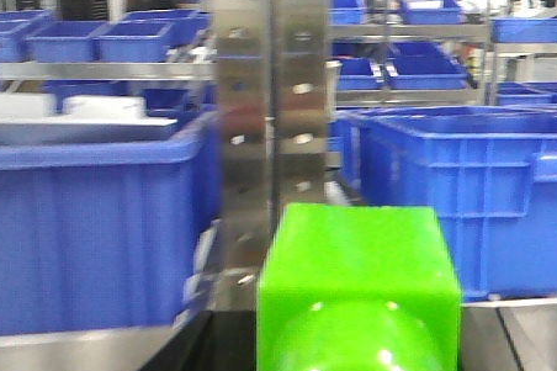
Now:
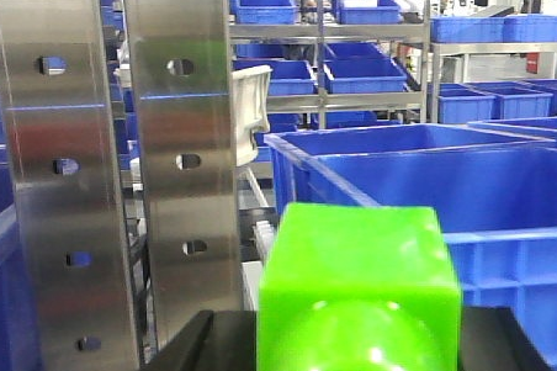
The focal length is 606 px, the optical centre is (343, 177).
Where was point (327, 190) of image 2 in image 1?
[380, 134]
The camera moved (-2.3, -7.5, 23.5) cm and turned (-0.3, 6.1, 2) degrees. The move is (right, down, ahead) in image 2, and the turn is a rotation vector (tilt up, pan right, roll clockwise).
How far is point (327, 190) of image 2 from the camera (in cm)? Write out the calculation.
Same point in image 1: (380, 134)
Lens distortion: small
Corrected for the turn = (380, 134) rotated by (0.3, -6.1, -2) degrees = (314, 131)
Shift in y = 131 - 190 = -59 px
Pixels from centre = 131 - 177 = -46 px
Depth = (focal length * move down - pixels from centre * move ahead) / shift = (606 * (-7.5) - (-46) * 23.5) / (-59) = (-4545 - (-1081)) / (-59) = -3464 / (-59) = 58.7 cm
